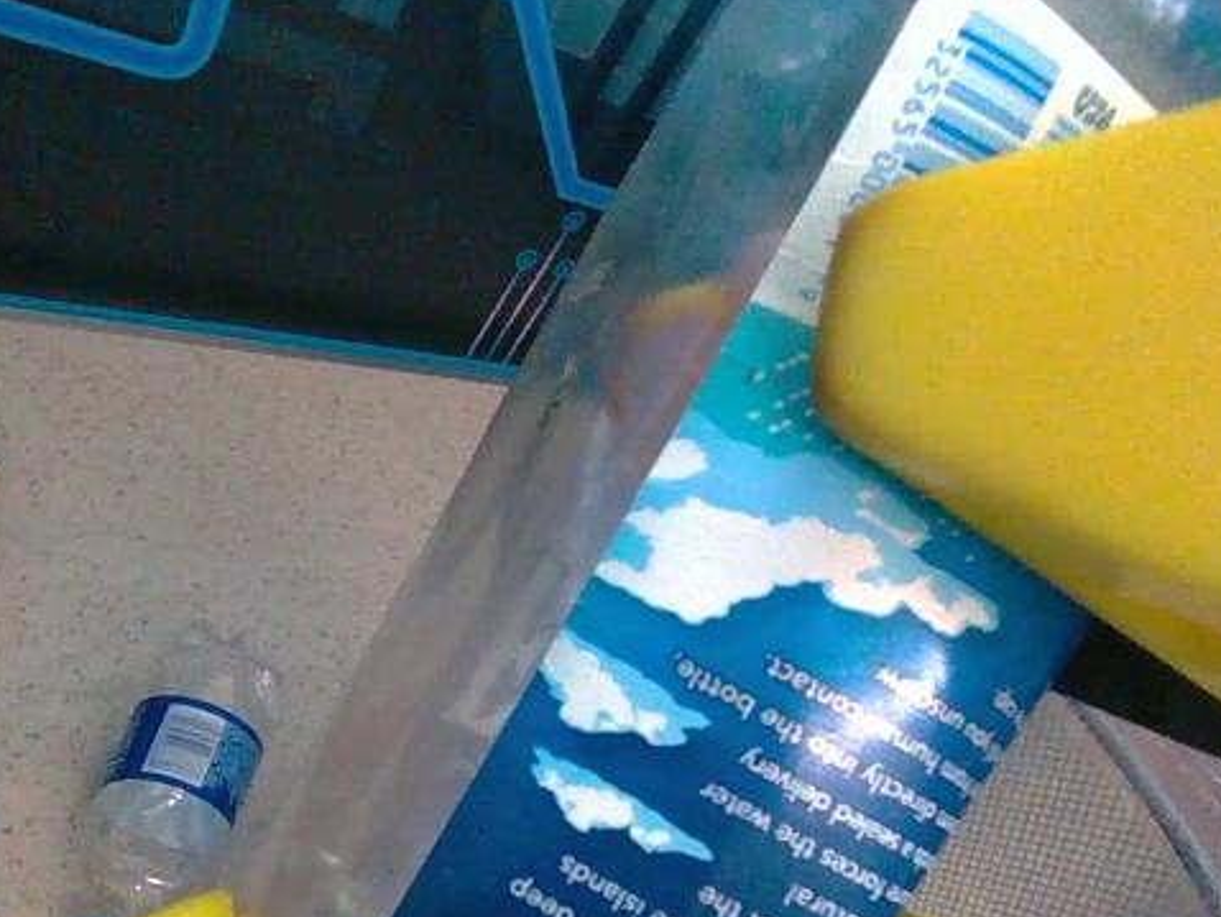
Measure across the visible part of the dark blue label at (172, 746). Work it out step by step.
Actual size ≈ 5.3 cm
Edges: (126, 731), (252, 773)
Size in the image = √((252 - 126)² + (773 - 731)²) = 133 px
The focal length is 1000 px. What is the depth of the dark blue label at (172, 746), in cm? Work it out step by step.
Depth = focal length × actual size / size in the image = 1000 × 5.3 / 133 = 39.8 cm
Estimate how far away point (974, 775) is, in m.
0.071
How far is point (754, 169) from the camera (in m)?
0.070
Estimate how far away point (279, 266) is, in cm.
64.4
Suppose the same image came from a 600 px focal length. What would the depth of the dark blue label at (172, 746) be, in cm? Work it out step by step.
Depth = focal length × actual size / size in the image = 600 × 5.3 / 133 = 23.9 cm
